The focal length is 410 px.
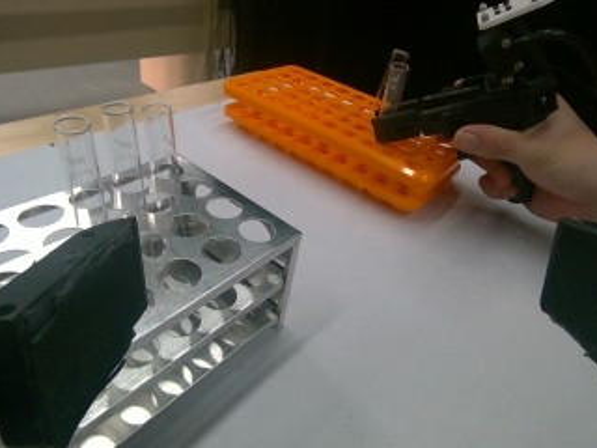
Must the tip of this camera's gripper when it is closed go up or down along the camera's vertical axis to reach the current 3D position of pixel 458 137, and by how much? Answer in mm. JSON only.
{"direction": "up", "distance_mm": 69}

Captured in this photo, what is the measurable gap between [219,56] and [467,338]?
5.807 ft

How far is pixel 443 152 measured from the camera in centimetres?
37.5

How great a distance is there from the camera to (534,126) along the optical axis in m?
0.308

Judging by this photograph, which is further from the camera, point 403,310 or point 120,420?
point 403,310

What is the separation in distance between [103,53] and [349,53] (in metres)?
0.918

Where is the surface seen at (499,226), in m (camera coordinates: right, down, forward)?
(0.188, 0.003, 0.378)

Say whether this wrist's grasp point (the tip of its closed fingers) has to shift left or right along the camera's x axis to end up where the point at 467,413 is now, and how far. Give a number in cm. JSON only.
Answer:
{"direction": "right", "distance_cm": 8.3}

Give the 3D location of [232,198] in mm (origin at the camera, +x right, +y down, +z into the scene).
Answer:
(-36, -14, 221)

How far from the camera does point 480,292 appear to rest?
0.303 meters

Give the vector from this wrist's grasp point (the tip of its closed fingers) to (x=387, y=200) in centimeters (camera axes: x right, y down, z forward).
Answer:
(6.8, -2.3, 24.7)

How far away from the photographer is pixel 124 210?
0.652 feet

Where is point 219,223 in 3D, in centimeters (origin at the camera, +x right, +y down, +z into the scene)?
(-3.9, 0.0, 20.2)

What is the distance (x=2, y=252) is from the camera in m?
0.164

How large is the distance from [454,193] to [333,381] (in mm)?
266

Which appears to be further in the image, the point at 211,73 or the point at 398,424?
the point at 211,73

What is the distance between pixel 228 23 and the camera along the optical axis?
1.709m

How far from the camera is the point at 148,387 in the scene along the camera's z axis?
16.8 cm

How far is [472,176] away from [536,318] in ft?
0.671

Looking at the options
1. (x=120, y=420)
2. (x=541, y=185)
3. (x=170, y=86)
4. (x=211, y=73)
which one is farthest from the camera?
(x=170, y=86)

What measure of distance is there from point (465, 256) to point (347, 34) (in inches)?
43.20

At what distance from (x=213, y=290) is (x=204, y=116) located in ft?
1.116

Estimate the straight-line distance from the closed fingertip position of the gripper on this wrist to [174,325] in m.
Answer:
0.099

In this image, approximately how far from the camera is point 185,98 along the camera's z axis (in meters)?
0.545

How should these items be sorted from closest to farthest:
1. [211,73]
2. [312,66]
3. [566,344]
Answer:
1. [566,344]
2. [312,66]
3. [211,73]

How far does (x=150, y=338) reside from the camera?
0.151m

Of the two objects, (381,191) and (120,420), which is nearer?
(120,420)
